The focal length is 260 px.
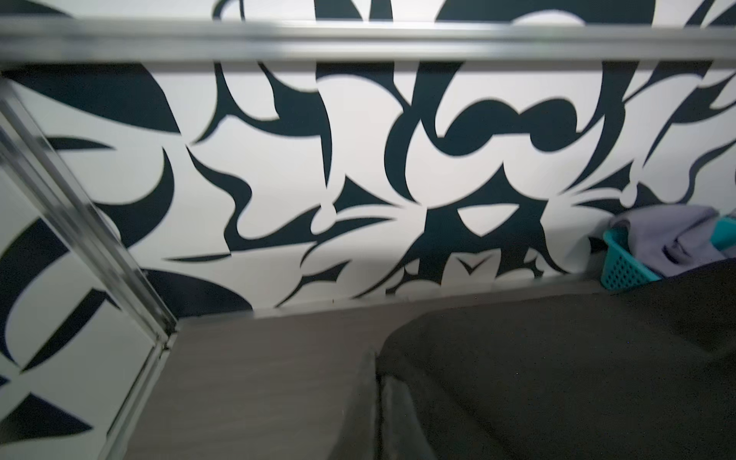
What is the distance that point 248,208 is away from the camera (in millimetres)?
386

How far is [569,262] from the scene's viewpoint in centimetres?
57.8

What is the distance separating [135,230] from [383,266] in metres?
0.394

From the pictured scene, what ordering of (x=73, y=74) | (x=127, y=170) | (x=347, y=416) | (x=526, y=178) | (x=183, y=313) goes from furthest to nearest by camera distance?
(x=183, y=313) > (x=526, y=178) > (x=127, y=170) > (x=73, y=74) > (x=347, y=416)

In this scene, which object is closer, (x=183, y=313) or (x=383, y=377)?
(x=383, y=377)

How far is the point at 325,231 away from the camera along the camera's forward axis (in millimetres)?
434

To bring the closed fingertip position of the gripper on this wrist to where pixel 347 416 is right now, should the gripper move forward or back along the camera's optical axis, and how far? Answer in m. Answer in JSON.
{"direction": "back", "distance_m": 0.030}

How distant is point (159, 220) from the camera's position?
0.374 metres

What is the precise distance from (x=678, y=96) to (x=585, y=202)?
0.189 meters

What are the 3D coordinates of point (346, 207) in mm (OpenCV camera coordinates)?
(-48, -20, 415)

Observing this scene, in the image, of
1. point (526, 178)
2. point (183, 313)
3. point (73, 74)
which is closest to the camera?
point (73, 74)

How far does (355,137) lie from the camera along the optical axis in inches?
13.91

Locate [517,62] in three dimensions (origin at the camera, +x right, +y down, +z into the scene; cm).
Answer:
(18.1, -19.1, 33.2)

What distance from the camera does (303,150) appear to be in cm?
35.1

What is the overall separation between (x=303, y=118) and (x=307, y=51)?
0.078m

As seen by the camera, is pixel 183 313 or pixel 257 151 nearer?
pixel 257 151

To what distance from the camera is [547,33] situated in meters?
0.297

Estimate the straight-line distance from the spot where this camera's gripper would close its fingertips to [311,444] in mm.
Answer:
337

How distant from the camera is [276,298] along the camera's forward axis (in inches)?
19.63

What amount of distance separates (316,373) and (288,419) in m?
0.064

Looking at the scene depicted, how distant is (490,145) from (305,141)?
0.273m

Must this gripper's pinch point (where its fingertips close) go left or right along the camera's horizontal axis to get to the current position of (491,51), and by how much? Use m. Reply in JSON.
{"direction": "right", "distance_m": 0.131}

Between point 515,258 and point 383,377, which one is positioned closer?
point 383,377

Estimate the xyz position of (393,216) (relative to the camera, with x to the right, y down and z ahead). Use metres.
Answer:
(0.029, -0.007, 0.440)

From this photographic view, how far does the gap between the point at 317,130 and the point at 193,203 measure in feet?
0.678

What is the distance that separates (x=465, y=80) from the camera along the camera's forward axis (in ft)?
1.099

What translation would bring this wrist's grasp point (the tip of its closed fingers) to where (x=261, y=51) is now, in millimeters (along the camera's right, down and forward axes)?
(-116, -210, 165)
